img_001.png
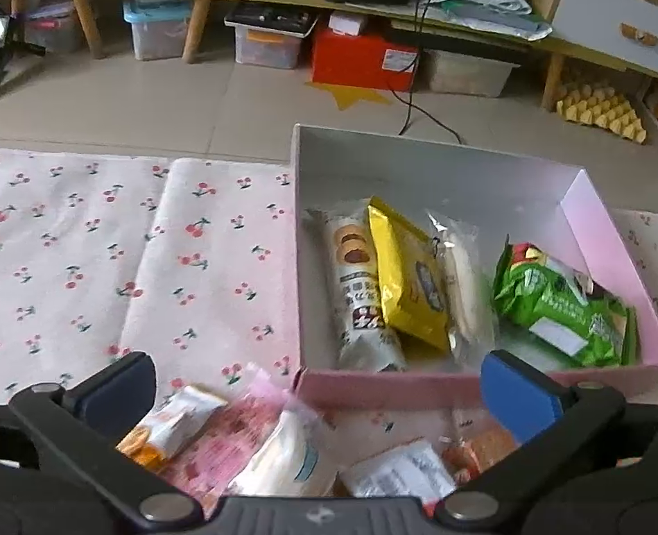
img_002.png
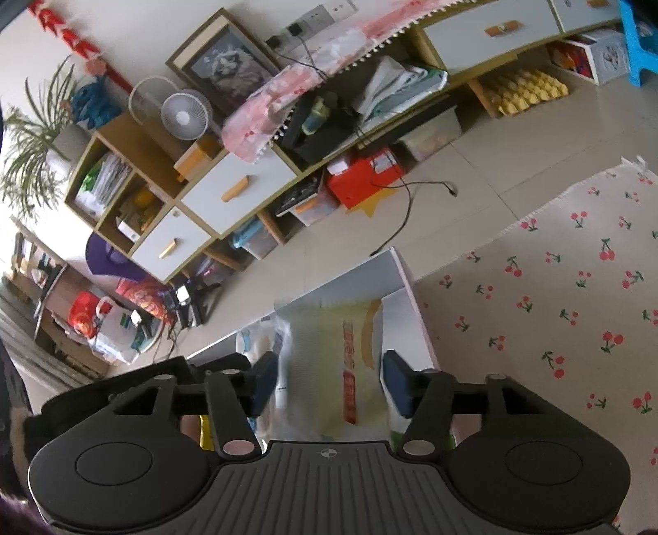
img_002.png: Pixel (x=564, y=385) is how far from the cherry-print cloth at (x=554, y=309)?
about 5 centimeters
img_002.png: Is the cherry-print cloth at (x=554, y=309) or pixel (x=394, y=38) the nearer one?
the cherry-print cloth at (x=554, y=309)
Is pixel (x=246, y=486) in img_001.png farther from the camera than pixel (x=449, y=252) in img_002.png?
no
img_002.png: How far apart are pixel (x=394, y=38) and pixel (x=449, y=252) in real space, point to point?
about 57 centimeters
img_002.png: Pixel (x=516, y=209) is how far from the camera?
about 59 centimeters
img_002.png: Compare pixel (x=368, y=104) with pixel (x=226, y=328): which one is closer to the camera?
pixel (x=368, y=104)
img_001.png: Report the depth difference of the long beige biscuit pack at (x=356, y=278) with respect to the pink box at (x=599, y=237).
about -8 centimeters
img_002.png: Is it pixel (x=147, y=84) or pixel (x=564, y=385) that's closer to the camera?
pixel (x=564, y=385)
